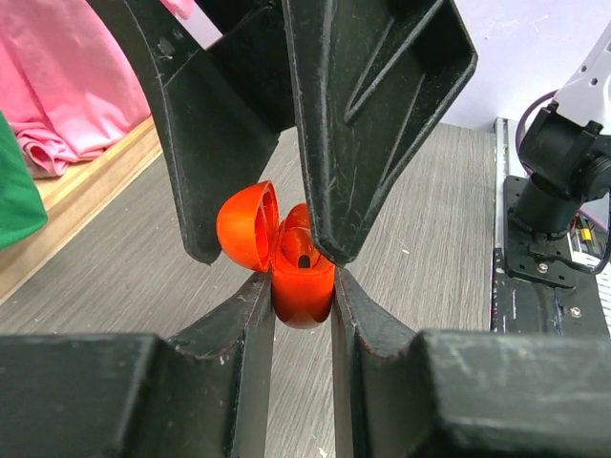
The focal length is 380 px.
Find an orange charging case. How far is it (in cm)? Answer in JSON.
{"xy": [260, 242], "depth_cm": 11.8}
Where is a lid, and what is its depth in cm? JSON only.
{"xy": [249, 218], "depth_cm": 11.2}
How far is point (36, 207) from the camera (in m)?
0.324
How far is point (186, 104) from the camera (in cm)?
14.4
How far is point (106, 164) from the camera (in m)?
0.452
